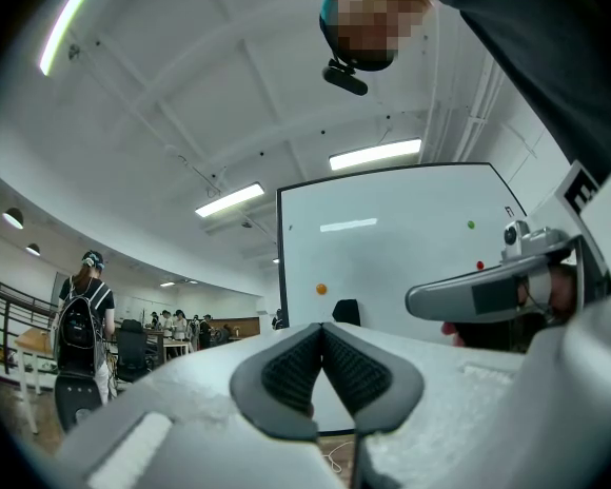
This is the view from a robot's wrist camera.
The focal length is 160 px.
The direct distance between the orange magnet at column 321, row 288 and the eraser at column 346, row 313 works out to 0.10m.
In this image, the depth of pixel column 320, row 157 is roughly 2.53m.
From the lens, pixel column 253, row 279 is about 5.41m away.
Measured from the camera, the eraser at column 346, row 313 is 0.40m away.
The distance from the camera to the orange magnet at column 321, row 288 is 0.47m.
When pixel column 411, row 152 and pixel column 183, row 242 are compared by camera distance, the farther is pixel column 183, row 242.
